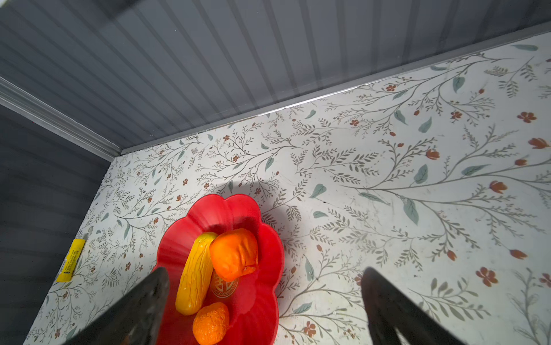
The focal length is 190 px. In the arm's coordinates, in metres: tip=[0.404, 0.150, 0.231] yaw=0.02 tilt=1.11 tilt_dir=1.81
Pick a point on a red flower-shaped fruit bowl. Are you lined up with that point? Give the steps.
Red flower-shaped fruit bowl: pixel (247, 295)
Spot straight below the gripper: (328, 296)
Offset right in the picture ≈ -0.123 m
Offset up in the picture ≈ 0.004 m
Picture right, in the arm's axes = (cos(yaw), sin(yaw)) = (cos(0.02), sin(0.02)) = (1.000, 0.020)
Picture up, in the arm's axes = (-sin(yaw), cos(yaw)) = (-0.020, 1.000)
Move = offset right × picture right + offset up × picture up = -0.123 × (1.000, 0.020) + 0.004 × (-0.020, 1.000) = (-0.123, 0.002) m
Goal = tip + move = (0.404, 0.150) + (-0.123, 0.002) = (0.281, 0.152) m
Length of the move = √((-0.123)² + 0.002²) = 0.123 m
Lined up (within 0.02 m)? 0.123 ≥ 0.02, so no
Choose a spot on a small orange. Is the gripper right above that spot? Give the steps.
Small orange: pixel (211, 322)
Spot straight below the gripper: (328, 296)
Offset right in the picture ≈ -0.159 m
Offset up in the picture ≈ -0.027 m
Picture right, in the arm's axes = (cos(yaw), sin(yaw)) = (cos(0.02), sin(0.02)) = (1.000, 0.020)
Picture up, in the arm's axes = (-sin(yaw), cos(yaw)) = (-0.020, 1.000)
Move = offset right × picture right + offset up × picture up = -0.159 × (1.000, 0.020) + (-0.027) × (-0.020, 1.000) = (-0.158, -0.030) m
Goal = tip + move = (0.404, 0.150) + (-0.158, -0.030) = (0.246, 0.120) m
Length of the move = √((-0.158)² + (-0.030)²) = 0.161 m
Lined up (within 0.02 m)? 0.161 ≥ 0.02, so no
